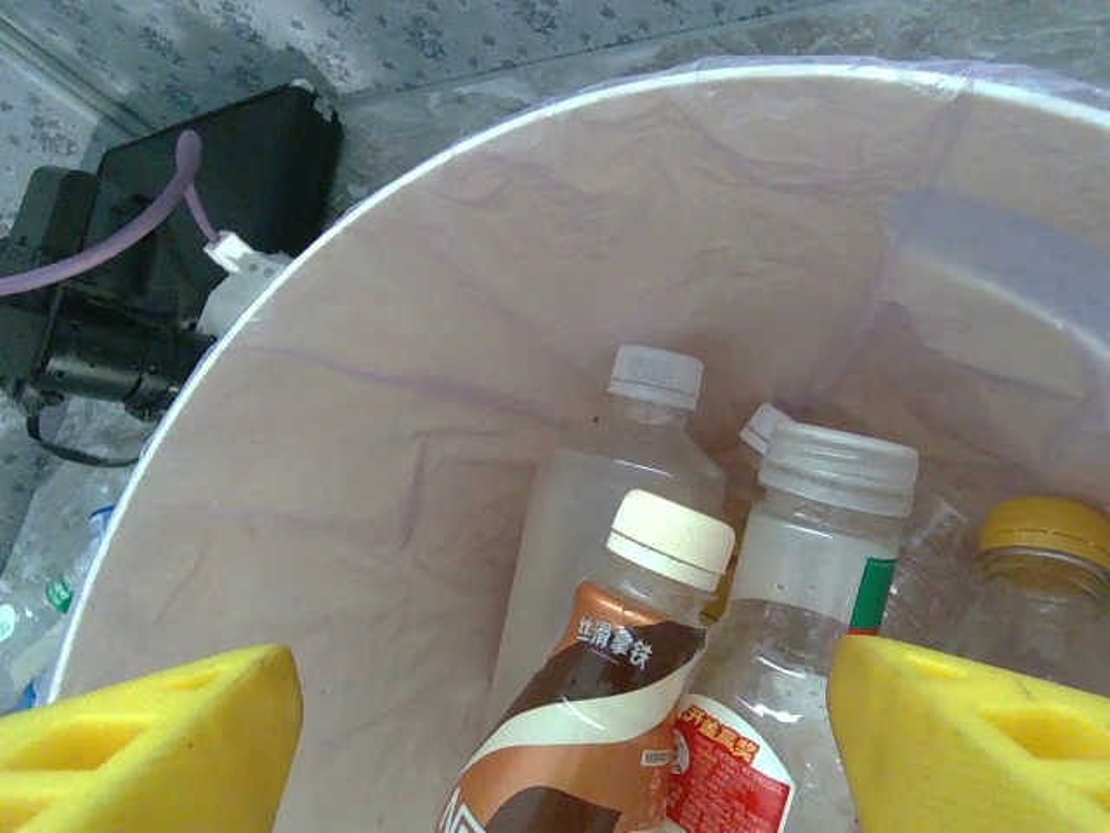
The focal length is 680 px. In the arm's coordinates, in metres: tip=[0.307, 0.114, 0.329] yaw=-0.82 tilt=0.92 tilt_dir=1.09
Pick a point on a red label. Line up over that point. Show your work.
Red label: pixel (722, 793)
Going straight down, the gripper lands at: (721, 687)
Gap right in the image ≈ -0.003 m
Gap up in the image ≈ -0.025 m
Image right, in the arm's axes = (cos(yaw), sin(yaw)) = (cos(-0.82), sin(-0.82)) = (0.682, -0.731)
Image up, in the arm's axes = (-sin(yaw), cos(yaw)) = (0.731, 0.682)
Move = gap right * image right + gap up * image up = -0.003 * (0.682, -0.731) + (-0.025) * (0.731, 0.682) = (-0.020, -0.015) m
Target = tip + move = (0.307, 0.114) + (-0.020, -0.015) = (0.287, 0.099) m
Length of the move = sqrt((-0.020)^2 + (-0.015)^2) = 0.025 m
Lined up before the move (within 0.02 m)? 0.025 >= 0.02, so no
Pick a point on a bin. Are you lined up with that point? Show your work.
Bin: pixel (873, 238)
Going straight down, the gripper lands at: (721, 687)
Gap right in the image ≈ 0.056 m
Gap up in the image ≈ 0.094 m
Image right, in the arm's axes = (cos(yaw), sin(yaw)) = (cos(-0.82), sin(-0.82)) = (0.682, -0.731)
Image up, in the arm's axes = (-sin(yaw), cos(yaw)) = (0.731, 0.682)
Move = gap right * image right + gap up * image up = 0.056 * (0.682, -0.731) + 0.094 * (0.731, 0.682) = (0.107, 0.023) m
Target = tip + move = (0.307, 0.114) + (0.107, 0.023) = (0.414, 0.137) m
Length of the move = sqrt(0.107^2 + 0.023^2) = 0.109 m
Lined up (within 0.02 m)? 0.109 >= 0.02, so no
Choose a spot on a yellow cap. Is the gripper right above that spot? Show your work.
Yellow cap: pixel (1058, 524)
Going straight down, the gripper lands at: (721, 687)
Gap right in the image ≈ 0.089 m
Gap up in the image ≈ 0.036 m
Image right, in the arm's axes = (cos(yaw), sin(yaw)) = (cos(-0.82), sin(-0.82)) = (0.682, -0.731)
Image up, in the arm's axes = (-sin(yaw), cos(yaw)) = (0.731, 0.682)
Move = gap right * image right + gap up * image up = 0.089 * (0.682, -0.731) + 0.036 * (0.731, 0.682) = (0.087, -0.041) m
Target = tip + move = (0.307, 0.114) + (0.087, -0.041) = (0.394, 0.073) m
Length of the move = sqrt(0.087^2 + (-0.041)^2) = 0.096 m
Lined up (within 0.02 m)? 0.096 >= 0.02, so no
